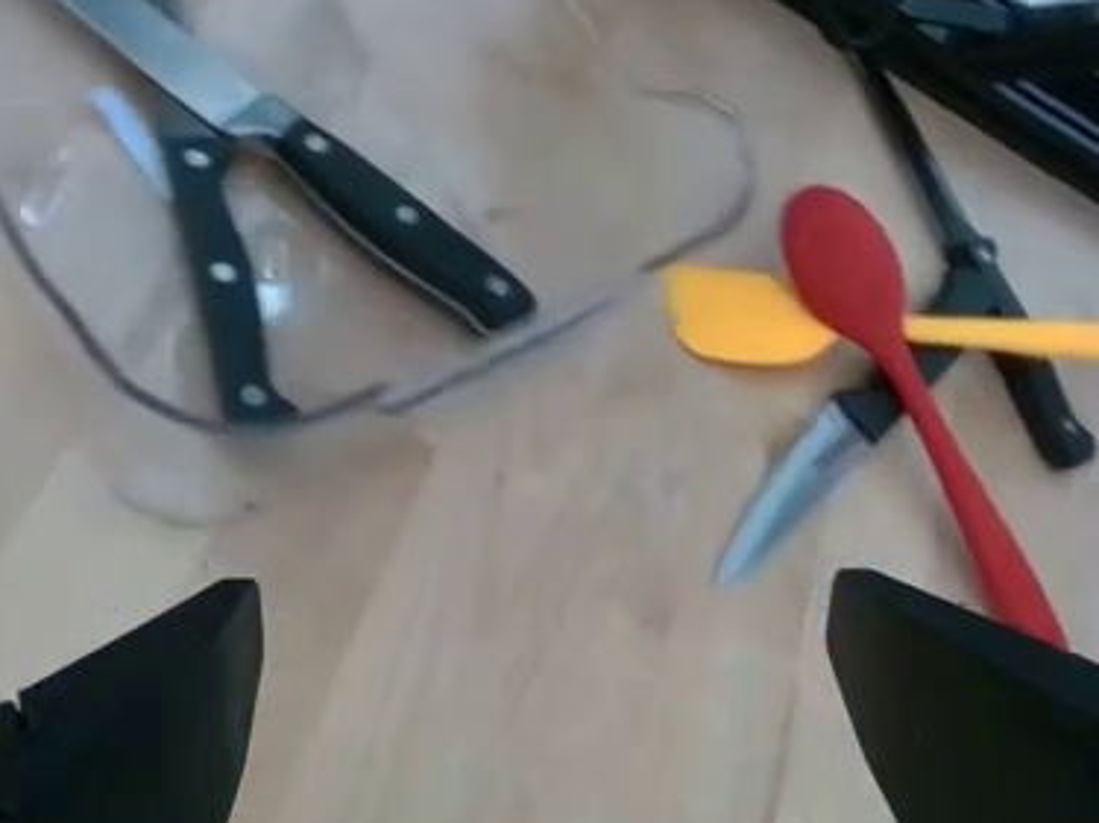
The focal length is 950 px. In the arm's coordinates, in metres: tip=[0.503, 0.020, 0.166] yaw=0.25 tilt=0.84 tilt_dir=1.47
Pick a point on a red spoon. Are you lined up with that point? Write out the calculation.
Red spoon: pixel (851, 270)
Where the gripper would land if lowered vertically: (269, 757)
Offset right in the picture ≈ 0.194 m
Offset up in the picture ≈ 0.174 m
Picture right, in the arm's axes = (cos(yaw), sin(yaw)) = (cos(0.25), sin(0.25)) = (0.969, 0.247)
Picture up, in the arm's axes = (-sin(yaw), cos(yaw)) = (-0.247, 0.969)
Move = offset right × picture right + offset up × picture up = 0.194 × (0.969, 0.247) + 0.174 × (-0.247, 0.969) = (0.145, 0.217) m
New position = tip + move = (0.503, 0.020) + (0.145, 0.217) = (0.648, 0.237) m
Length of the move = √(0.145² + 0.217²) = 0.261 m
Lined up (within 0.02 m)? 0.261 ≥ 0.02, so no
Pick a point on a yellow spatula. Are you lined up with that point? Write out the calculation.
Yellow spatula: pixel (766, 320)
Where the gripper would land if lowered vertically: (269, 757)
Offset right in the picture ≈ 0.169 m
Offset up in the picture ≈ 0.159 m
Picture right, in the arm's axes = (cos(yaw), sin(yaw)) = (cos(0.25), sin(0.25)) = (0.969, 0.247)
Picture up, in the arm's axes = (-sin(yaw), cos(yaw)) = (-0.247, 0.969)
Move = offset right × picture right + offset up × picture up = 0.169 × (0.969, 0.247) + 0.159 × (-0.247, 0.969) = (0.124, 0.196) m
New position = tip + move = (0.503, 0.020) + (0.124, 0.196) = (0.627, 0.216) m
Length of the move = √(0.124² + 0.196²) = 0.232 m
Lined up (within 0.02 m)? 0.232 ≥ 0.02, so no
